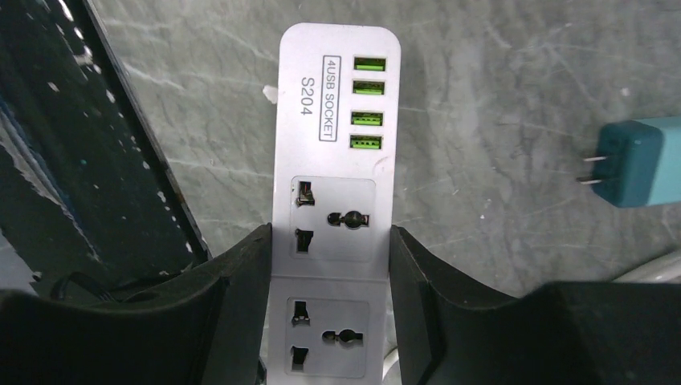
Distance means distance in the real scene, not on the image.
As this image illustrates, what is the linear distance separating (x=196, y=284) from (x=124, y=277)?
0.19 metres

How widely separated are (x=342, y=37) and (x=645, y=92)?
6.33 inches

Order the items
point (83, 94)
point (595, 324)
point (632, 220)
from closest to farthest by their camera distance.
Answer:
point (595, 324) → point (83, 94) → point (632, 220)

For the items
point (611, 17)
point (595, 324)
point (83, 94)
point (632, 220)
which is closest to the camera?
point (595, 324)

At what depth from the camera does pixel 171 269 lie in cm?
23.3

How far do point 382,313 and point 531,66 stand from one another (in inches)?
5.55

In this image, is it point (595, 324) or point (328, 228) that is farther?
point (328, 228)

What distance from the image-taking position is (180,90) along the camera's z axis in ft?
0.61

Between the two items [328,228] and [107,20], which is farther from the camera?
[107,20]

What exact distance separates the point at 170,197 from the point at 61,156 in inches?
2.52

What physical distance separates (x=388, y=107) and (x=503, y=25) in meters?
0.08

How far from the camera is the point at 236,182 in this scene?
20.7 centimetres

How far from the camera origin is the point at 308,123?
0.464 feet

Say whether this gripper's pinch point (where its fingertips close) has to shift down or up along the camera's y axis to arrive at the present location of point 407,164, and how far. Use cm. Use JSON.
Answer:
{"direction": "up", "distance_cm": 3.4}

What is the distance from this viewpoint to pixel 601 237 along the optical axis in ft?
0.70

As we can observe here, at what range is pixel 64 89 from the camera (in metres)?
0.18

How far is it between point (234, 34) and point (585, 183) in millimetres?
209

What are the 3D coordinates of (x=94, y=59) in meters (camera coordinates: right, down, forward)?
(-0.131, -0.068, 0.179)

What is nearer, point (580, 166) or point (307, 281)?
point (307, 281)

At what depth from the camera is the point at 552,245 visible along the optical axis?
0.22 meters

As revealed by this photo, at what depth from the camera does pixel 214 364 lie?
8.0 centimetres

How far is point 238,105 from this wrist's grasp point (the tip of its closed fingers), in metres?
0.09

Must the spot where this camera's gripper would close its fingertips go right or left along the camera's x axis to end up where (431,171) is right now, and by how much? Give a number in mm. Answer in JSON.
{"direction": "right", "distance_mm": 54}

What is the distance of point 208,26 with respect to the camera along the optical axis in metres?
0.17

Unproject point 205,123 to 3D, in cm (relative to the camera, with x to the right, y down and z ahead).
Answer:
(-7.8, -3.7, 19.2)

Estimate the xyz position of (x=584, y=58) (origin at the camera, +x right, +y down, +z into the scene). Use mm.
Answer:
(118, -66, 172)

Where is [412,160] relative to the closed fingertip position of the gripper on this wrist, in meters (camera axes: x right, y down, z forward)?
(0.043, -0.036, 0.048)
